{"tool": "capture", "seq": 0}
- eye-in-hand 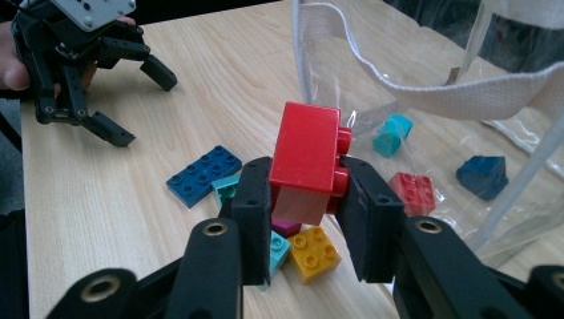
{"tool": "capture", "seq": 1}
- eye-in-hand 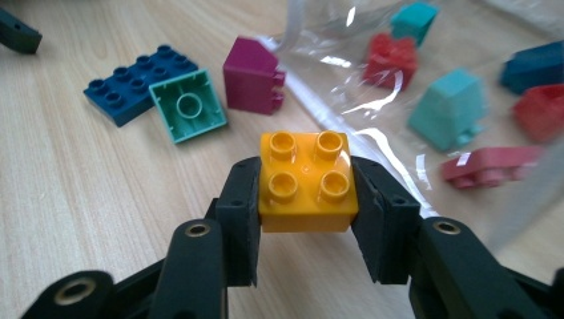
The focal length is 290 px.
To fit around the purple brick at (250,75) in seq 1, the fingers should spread 3.5 centimetres.
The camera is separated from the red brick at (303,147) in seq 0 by 9.6 centimetres.
